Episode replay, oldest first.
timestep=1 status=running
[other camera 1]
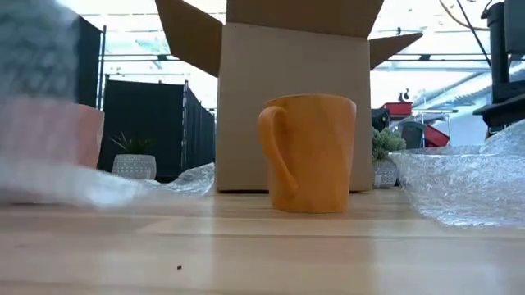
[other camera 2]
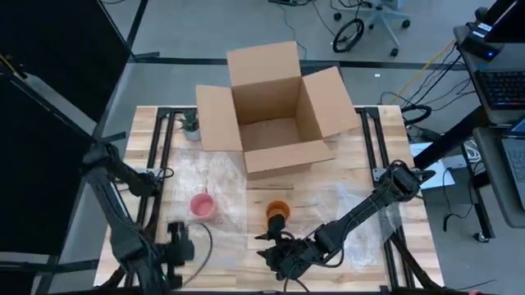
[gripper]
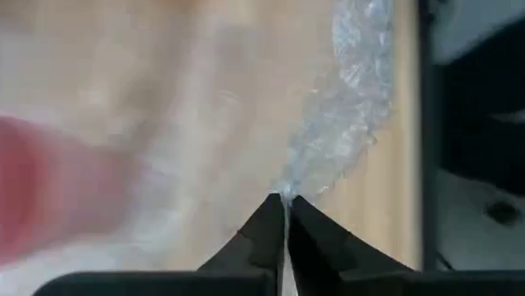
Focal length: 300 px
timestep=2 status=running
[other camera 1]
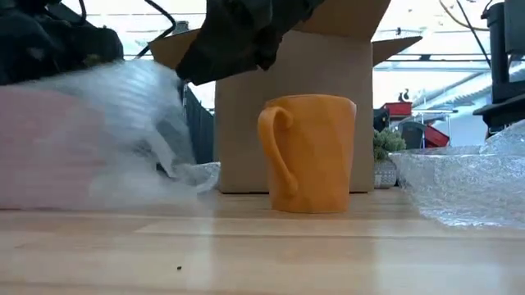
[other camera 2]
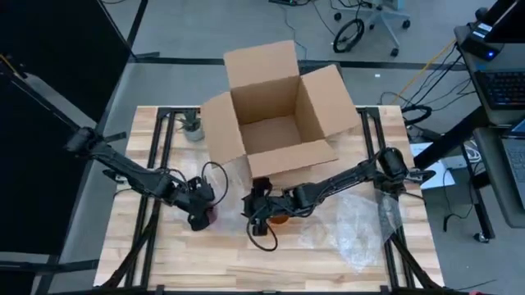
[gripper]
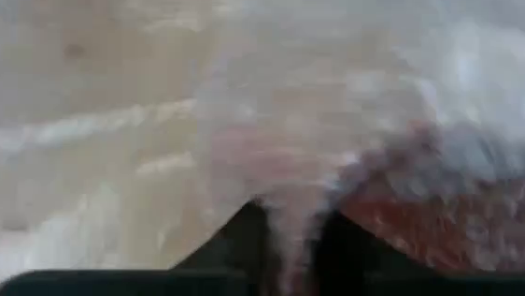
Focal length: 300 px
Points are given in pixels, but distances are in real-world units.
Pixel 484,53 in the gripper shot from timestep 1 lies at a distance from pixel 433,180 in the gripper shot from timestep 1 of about 0.127 m.
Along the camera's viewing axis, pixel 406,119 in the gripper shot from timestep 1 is 0.271 m out.
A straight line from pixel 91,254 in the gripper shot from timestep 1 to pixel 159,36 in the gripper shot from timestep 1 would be 0.206 m long.
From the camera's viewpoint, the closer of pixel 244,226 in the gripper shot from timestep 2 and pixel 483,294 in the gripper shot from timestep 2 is pixel 483,294 in the gripper shot from timestep 2.
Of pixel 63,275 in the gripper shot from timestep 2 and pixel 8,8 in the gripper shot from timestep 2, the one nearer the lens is pixel 63,275 in the gripper shot from timestep 2.
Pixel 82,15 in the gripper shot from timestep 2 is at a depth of 0.149 m.
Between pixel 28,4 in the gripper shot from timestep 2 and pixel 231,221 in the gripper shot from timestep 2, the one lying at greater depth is pixel 28,4 in the gripper shot from timestep 2.
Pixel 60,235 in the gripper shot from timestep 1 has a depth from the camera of 0.253 m.
